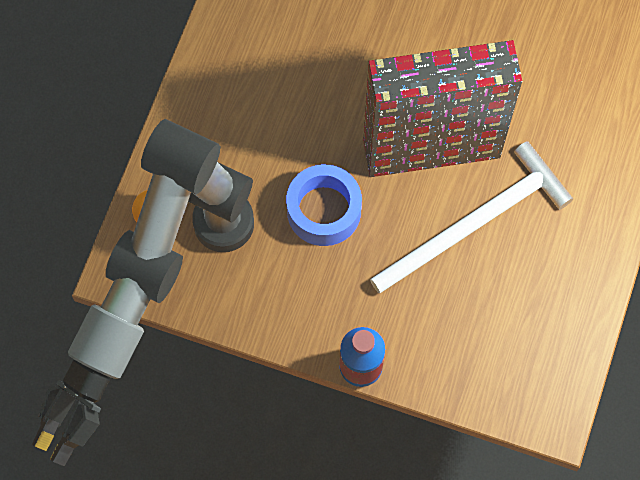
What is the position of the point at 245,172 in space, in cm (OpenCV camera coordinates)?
(-11.1, -10.1, 235.2)

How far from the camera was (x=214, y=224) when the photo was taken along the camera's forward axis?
225.3 cm

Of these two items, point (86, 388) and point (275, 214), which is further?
point (275, 214)

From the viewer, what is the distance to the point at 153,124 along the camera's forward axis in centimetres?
237.7

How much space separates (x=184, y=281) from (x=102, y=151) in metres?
1.087

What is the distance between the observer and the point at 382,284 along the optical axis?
2269 millimetres

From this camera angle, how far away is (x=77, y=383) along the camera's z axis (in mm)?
1952

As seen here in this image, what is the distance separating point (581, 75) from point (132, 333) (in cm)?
86.0

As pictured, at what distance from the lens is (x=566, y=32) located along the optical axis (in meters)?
2.429

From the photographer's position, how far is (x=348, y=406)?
313.9 cm

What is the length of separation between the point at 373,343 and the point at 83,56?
1493 millimetres

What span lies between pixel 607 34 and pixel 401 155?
405 millimetres

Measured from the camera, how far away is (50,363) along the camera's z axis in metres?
3.168

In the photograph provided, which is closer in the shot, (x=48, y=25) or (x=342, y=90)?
(x=342, y=90)

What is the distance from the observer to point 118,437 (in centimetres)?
311.8

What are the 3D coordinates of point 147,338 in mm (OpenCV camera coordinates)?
(-349, 199, 3185)

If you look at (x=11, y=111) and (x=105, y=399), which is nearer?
(x=105, y=399)
